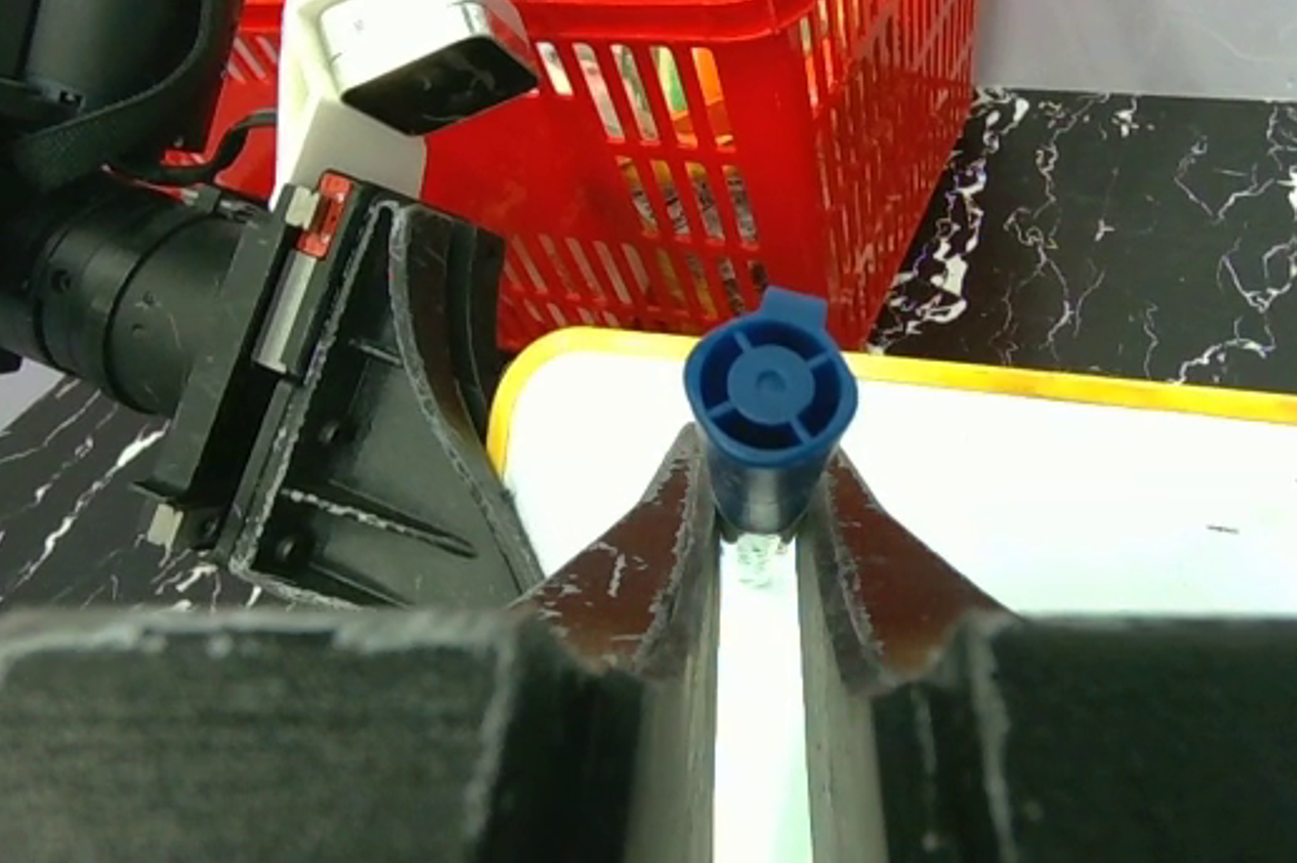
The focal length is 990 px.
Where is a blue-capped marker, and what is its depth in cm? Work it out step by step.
Location: (771, 385)
Opposite edges: (700, 432), (857, 389)
Apparent span = √((857 − 700)² + (432 − 389)²) = 163 px
True span ≈ 1.5 cm
Depth = focal length × true span / apparent span = 990 × 1.5 / 163 = 9.1 cm
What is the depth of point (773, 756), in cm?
19.9
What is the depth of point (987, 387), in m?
0.195
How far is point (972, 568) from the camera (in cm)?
19.2
